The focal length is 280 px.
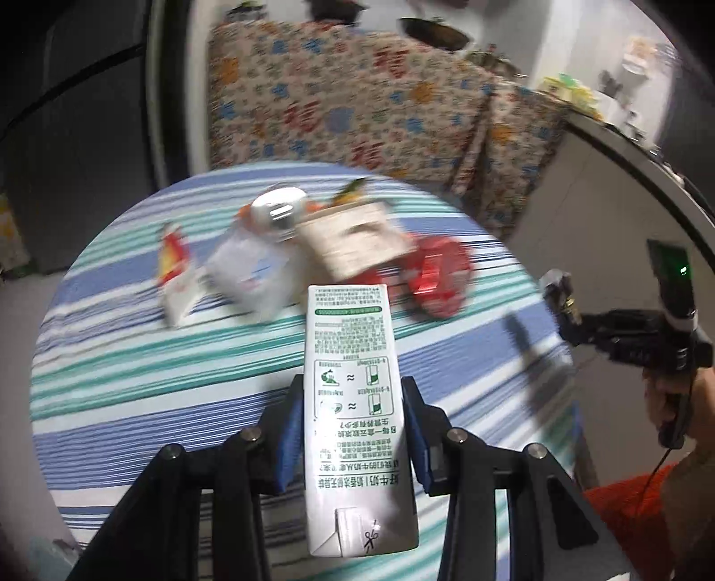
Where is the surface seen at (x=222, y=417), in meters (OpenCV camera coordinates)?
(-0.103, 0.088, 0.184)

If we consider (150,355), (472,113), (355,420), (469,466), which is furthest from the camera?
(472,113)

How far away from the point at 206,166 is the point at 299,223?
2.459 ft

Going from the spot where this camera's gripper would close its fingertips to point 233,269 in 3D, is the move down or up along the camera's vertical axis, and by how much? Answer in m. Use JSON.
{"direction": "up", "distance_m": 0.068}

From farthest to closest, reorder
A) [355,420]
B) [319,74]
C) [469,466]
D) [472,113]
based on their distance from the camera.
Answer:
[472,113] > [319,74] > [355,420] > [469,466]

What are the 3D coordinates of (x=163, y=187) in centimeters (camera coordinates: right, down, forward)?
(-62.1, -38.5, 67.4)

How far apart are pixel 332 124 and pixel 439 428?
36.58 inches

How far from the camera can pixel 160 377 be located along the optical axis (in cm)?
18.9

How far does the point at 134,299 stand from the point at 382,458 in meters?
0.297

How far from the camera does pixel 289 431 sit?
8.3cm

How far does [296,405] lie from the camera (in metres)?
0.097

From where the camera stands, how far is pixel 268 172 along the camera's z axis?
45.5cm

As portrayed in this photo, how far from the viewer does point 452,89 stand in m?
0.696

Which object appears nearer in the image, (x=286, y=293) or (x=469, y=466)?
(x=469, y=466)

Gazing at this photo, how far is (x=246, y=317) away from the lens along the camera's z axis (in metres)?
0.246

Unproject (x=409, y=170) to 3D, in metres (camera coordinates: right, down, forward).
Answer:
(0.222, -0.532, 0.973)

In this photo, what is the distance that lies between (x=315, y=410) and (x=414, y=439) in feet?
0.125

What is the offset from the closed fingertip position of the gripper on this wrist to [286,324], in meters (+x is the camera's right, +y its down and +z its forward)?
(-0.062, -0.017, 0.121)

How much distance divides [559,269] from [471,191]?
50.9cm

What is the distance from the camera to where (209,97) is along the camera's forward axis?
1.802 ft

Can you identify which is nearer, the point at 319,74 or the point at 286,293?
the point at 286,293

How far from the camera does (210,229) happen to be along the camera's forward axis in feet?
1.064

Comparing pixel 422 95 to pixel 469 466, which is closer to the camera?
pixel 469 466

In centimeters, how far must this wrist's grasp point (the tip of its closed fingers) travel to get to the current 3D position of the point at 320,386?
3.0

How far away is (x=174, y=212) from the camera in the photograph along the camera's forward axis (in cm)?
33.9

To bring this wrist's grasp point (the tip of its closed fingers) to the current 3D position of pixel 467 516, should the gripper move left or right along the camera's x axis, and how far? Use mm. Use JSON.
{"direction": "right", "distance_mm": 27}
